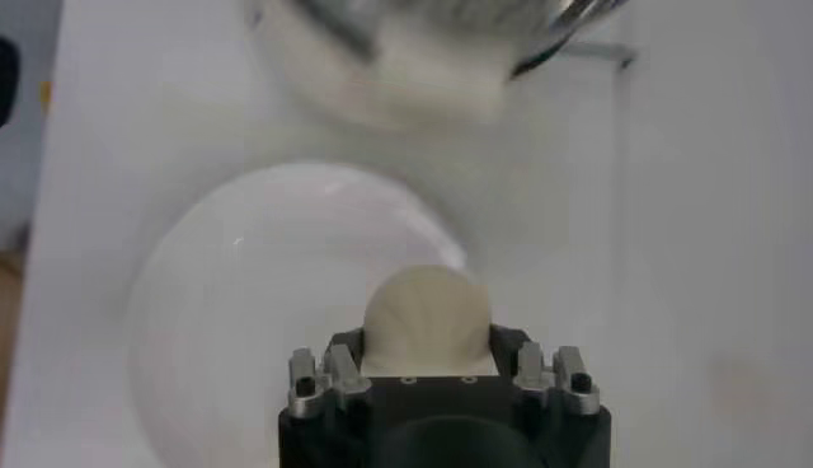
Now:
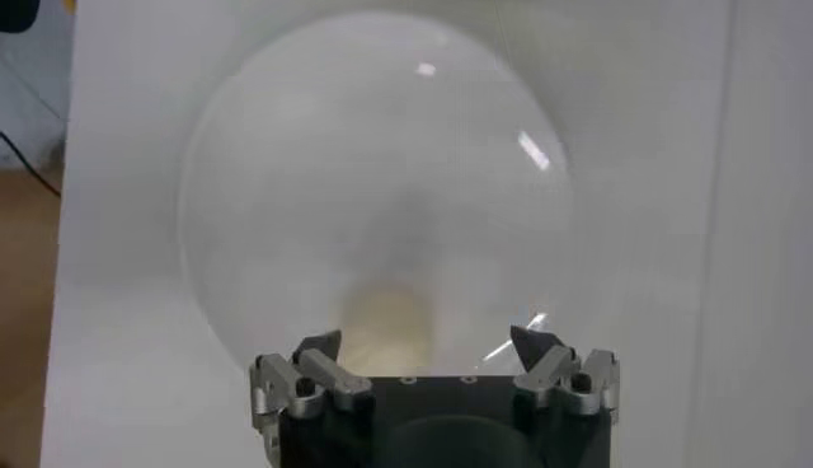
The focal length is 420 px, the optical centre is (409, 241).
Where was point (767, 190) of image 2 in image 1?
[662, 276]
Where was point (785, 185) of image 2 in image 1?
[677, 270]
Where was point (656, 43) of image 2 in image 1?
[553, 159]
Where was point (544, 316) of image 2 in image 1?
hidden
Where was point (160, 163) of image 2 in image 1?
[110, 296]
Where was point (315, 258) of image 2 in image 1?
[249, 370]
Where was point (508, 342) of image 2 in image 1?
hidden
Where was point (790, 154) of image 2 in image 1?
[680, 243]
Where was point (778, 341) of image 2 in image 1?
[682, 409]
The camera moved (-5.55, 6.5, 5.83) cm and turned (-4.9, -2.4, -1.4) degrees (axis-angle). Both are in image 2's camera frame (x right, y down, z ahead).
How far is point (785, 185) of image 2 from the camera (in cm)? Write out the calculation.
In image 1: (677, 270)
Lens distortion: small
Without the rotation = (677, 270) rotated by (4.9, 2.4, 1.4) degrees = (701, 241)
Disparity in x = 701 - 785 = -84 px
Pixels from centre = 701 - 409 = 292 px
Depth = (focal length · move right - pixels from centre · move ahead) / disparity = (420 · (-5.55) - 292 · 5.83) / (-84) = (-2331 - 1702.36) / (-84) = -4033.36 / (-84) = 48.0 cm
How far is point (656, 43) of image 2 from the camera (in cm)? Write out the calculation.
In image 1: (553, 159)
Lens distortion: small
Without the rotation = (553, 159) rotated by (4.9, 2.4, 1.4) degrees = (579, 123)
Disparity in y = 123 - 43 = 80 px
Pixels from centre = 123 - 241 = -118 px
Depth = (focal length · move down - pixels from centre · move ahead) / disparity = (420 · 6.5 - (-118) · 5.83) / 80 = (2730 - (-687.94)) / 80 = 3417.94 / 80 = 42.7 cm
